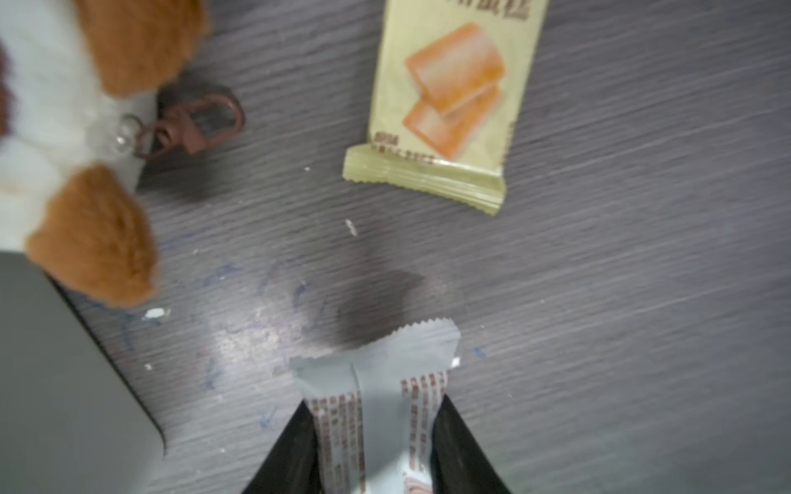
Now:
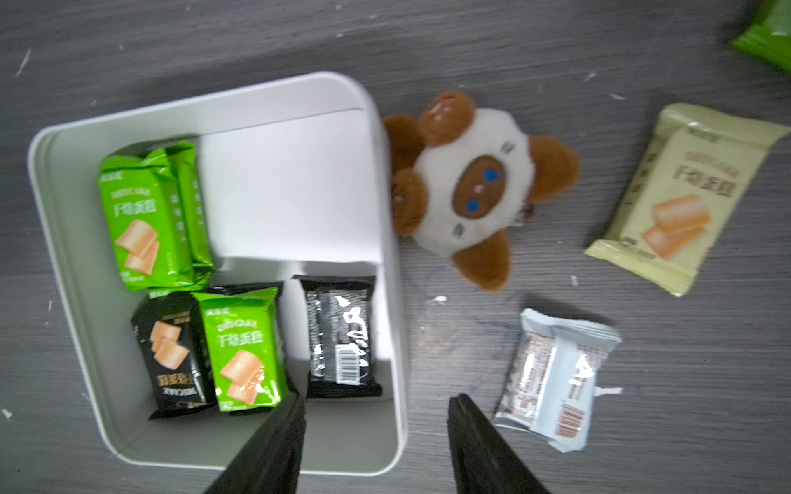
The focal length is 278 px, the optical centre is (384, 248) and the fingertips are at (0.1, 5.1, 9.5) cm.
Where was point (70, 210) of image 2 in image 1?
out of view
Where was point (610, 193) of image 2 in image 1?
[360, 60]
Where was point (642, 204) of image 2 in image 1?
[386, 62]
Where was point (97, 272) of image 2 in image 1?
out of view
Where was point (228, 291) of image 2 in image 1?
out of view
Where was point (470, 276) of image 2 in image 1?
[84, 286]
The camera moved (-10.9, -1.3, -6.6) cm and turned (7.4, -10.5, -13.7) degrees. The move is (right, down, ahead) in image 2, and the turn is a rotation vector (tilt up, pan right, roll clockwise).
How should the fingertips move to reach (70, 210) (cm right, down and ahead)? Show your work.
Same point in image 1: out of view, so can't triangulate
Depth by eye ≈ 15.4 cm
Right of the camera = (x − centre x) × depth ÷ focal length = (70 − 384) × 15.4 ÷ 278 = -17.4 cm
Down from the camera = (y − centre y) × depth ÷ focal length = (210 − 248) × 15.4 ÷ 278 = -2.1 cm
From the fingertips = (right, down, depth) − fingertips = (-17.4, -2.1, 15.4) − (0.1, 5.1, 9.5) = (-17.5, -7.2, 5.9) cm
Between the fingers? no
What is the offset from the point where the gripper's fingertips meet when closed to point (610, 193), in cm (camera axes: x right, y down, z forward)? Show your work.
Same point in image 1: (360, 60)
Lens distortion: small
Corrected for the turn = (360, 60) rotated by (-7.4, 10.5, 13.7) degrees = (449, 111)
Parallax in x = 449 − 610 = -161 px
Pixels from centre = 449 − 384 = 65 px
Depth = (focal length × move right − pixels from centre × move ahead) ÷ parallax = (278 × (-10.9) − 65 × (-6.6)) ÷ (-161) = (-3030.2 − (-429)) ÷ (-161) = -2601.2 ÷ (-161) = 16.2 cm
Right of the camera ≈ 13.2 cm
Down from the camera ≈ -3.0 cm
From the fingertips = (right, down, depth) − fingertips = (13.2, -3.0, 16.2) − (0.1, 5.1, 9.5) = (13.1, -8.1, 6.7) cm
Between the fingers? no
